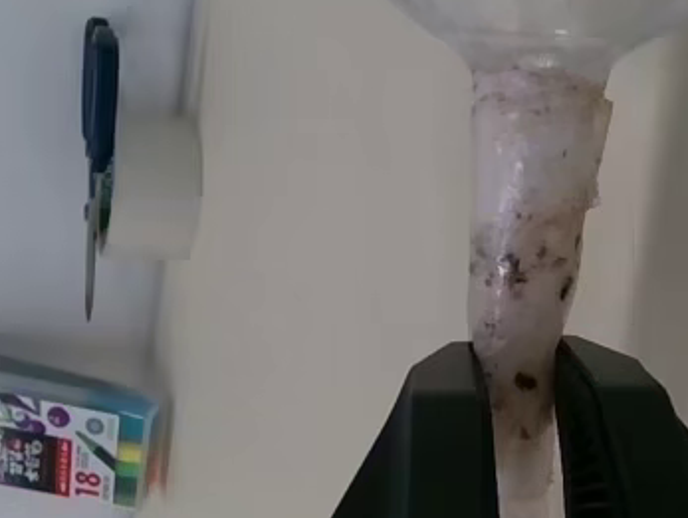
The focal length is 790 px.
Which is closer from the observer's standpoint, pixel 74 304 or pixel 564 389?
pixel 564 389

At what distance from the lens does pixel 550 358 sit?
0.294 feet

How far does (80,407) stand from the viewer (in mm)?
501

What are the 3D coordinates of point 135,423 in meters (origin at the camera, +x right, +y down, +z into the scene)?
(-0.128, 0.102, 0.497)

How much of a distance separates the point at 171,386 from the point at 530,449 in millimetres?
475

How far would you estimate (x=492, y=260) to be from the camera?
0.089 meters

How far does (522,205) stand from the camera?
0.087m

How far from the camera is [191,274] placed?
0.507m

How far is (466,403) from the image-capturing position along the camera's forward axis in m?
0.075

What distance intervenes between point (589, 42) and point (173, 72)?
481 millimetres

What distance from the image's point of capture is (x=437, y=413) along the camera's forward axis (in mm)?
74

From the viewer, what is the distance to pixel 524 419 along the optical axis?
0.299 feet

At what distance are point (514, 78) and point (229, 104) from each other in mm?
372

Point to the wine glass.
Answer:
(536, 243)

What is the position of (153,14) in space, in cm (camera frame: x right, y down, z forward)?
(-12.2, -15.8, 53.1)

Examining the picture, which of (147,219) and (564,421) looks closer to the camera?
(564,421)

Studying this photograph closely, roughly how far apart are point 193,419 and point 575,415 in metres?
0.437
